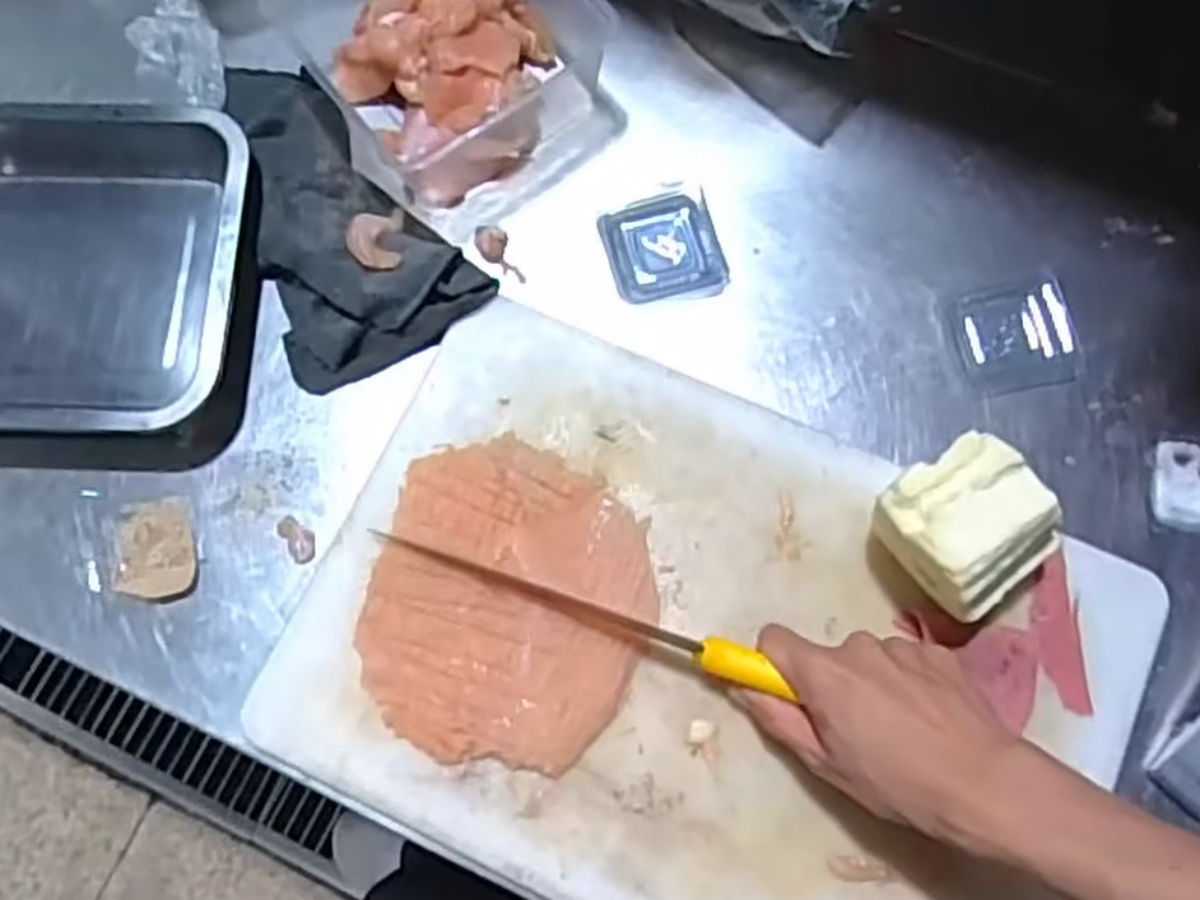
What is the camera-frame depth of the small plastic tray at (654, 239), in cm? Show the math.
Opposite edges: (658, 194), (691, 297)
Physical size parallel to the image plane ≈ 6.9 cm
Size in pixels = sqrt((691 - 658)^2 + (297 - 194)^2) = 108 px
Focal length ≈ 950 px
Depth = focal length * physical size / size in pixels = 950 * 6.9 / 108 = 60.7 cm
